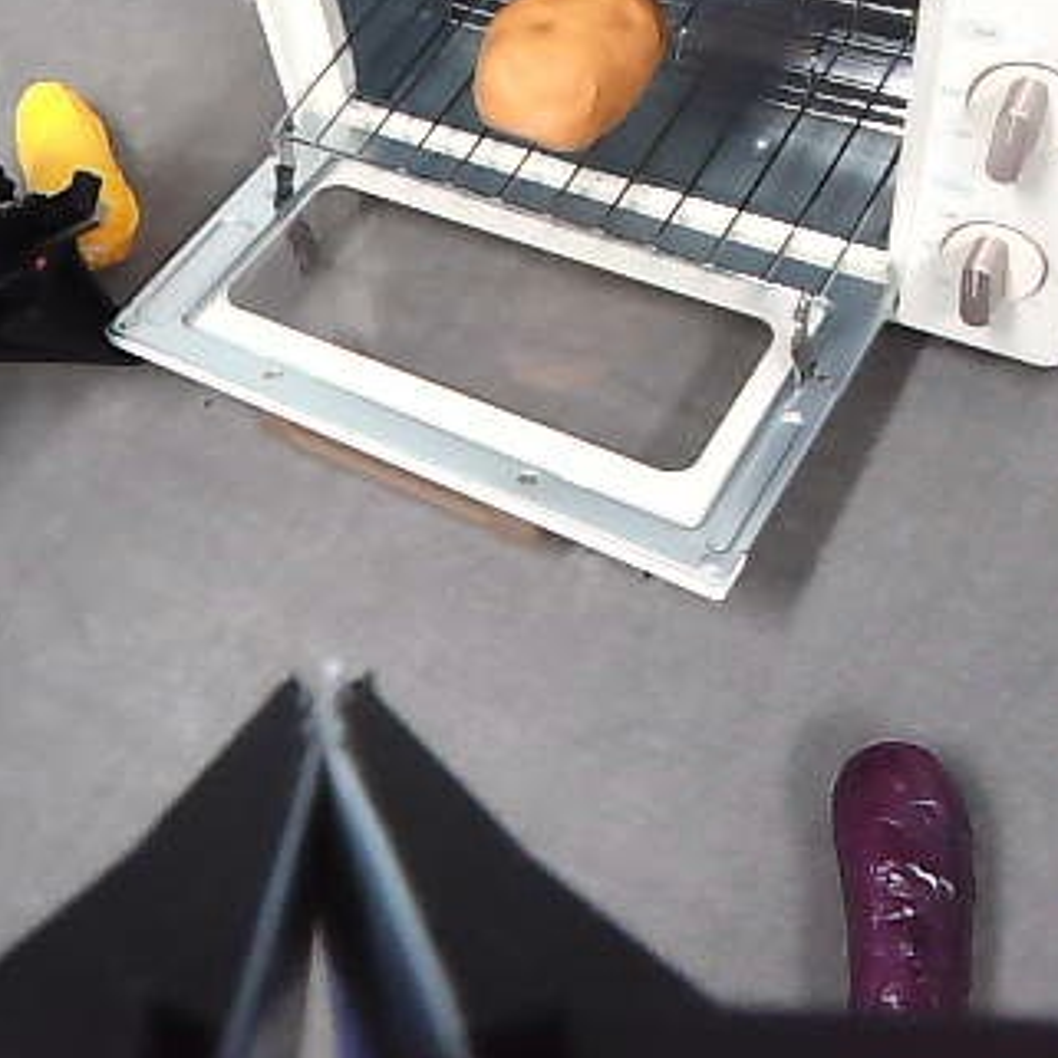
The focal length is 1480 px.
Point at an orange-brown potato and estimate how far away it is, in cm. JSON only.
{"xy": [568, 57], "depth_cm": 57.9}
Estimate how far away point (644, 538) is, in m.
0.542
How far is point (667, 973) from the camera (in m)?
0.083
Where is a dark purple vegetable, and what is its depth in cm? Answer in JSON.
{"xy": [898, 822], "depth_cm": 47.1}
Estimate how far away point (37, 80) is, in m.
0.837
